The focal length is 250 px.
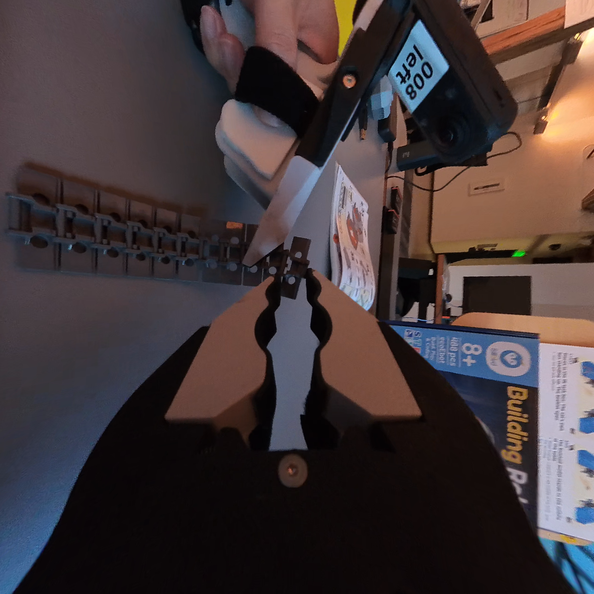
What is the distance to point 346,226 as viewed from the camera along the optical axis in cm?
34.0

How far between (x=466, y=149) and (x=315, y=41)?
0.365 feet

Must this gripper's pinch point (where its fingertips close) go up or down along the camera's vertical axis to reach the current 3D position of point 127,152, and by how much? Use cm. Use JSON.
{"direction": "up", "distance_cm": 5.8}

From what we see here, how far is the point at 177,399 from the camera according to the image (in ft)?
0.22

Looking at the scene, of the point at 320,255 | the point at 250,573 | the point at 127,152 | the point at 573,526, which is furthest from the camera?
the point at 573,526

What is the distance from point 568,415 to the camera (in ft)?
1.25

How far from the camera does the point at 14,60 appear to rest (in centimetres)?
9.2

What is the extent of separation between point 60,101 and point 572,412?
25.22 inches

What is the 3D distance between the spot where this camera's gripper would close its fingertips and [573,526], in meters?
0.59

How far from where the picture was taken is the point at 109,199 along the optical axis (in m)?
0.12

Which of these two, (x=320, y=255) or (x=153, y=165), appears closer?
(x=153, y=165)

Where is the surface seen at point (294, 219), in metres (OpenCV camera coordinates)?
(-0.001, -0.043, 0.139)

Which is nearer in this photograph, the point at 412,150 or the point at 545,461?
the point at 545,461

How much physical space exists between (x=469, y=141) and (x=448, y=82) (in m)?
0.04

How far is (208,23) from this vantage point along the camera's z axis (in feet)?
0.43

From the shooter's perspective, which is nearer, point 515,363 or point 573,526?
point 515,363

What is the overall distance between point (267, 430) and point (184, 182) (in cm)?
20.3

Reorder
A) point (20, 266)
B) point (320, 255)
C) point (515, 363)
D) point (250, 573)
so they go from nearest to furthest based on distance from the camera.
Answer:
1. point (250, 573)
2. point (20, 266)
3. point (320, 255)
4. point (515, 363)

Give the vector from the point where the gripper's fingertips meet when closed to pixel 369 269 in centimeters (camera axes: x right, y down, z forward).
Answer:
(11.5, -2.9, 23.3)

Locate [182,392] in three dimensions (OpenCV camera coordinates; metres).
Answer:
(-0.032, 0.027, 0.070)

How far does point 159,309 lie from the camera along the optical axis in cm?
13.9

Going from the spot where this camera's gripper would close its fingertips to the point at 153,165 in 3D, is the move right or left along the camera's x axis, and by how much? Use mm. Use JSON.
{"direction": "left", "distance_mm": 75}

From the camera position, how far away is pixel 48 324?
0.334 ft

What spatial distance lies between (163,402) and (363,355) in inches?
2.37

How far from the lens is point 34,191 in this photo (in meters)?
0.10

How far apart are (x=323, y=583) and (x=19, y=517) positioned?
0.13 metres

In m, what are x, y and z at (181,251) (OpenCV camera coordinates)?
(-0.064, -0.025, 0.139)
